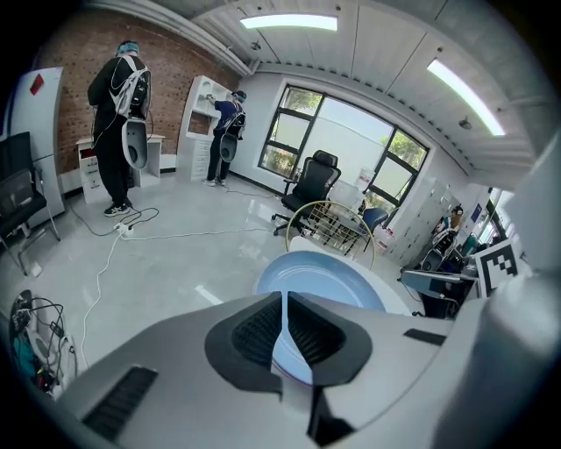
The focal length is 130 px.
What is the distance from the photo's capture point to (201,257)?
948 mm

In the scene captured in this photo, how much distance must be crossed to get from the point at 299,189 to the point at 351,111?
2.293 metres

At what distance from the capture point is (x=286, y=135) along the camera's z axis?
274.1cm

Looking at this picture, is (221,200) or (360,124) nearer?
(221,200)

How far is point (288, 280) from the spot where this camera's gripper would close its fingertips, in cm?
15.7

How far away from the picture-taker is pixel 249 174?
3.097 metres

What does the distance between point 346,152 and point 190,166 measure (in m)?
3.087

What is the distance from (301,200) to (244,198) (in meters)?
1.039

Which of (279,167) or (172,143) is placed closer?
(172,143)

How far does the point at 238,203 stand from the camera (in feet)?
6.417

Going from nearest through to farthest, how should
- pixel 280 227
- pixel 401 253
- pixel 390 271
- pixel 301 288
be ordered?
pixel 301 288, pixel 280 227, pixel 390 271, pixel 401 253

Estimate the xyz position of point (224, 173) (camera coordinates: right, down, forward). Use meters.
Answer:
(-1.062, -0.995, 2.239)

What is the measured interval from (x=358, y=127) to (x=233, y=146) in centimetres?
254.2

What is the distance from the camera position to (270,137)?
9.362 ft

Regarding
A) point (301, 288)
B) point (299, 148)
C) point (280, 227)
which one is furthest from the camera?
point (299, 148)

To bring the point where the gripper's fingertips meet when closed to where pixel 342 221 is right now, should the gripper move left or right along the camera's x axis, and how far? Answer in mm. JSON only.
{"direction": "right", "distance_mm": 791}

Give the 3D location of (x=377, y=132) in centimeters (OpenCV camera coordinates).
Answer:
(198.4, -197.3, 207.4)

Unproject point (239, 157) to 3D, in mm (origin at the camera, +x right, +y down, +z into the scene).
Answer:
(-1064, -1741, 3007)

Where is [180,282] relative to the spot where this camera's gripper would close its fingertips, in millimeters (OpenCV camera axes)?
(-686, 317, 604)

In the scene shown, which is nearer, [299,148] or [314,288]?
[314,288]

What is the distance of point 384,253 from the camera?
224.6 cm

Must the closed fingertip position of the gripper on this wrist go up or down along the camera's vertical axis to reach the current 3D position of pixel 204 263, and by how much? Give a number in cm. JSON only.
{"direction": "down", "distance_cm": 22.8}

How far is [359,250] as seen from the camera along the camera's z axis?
2.099 m

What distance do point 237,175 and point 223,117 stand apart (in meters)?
1.631

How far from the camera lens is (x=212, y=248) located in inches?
42.14

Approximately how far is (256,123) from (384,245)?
3.784 meters

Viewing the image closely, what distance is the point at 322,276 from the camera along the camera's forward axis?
11.03 inches
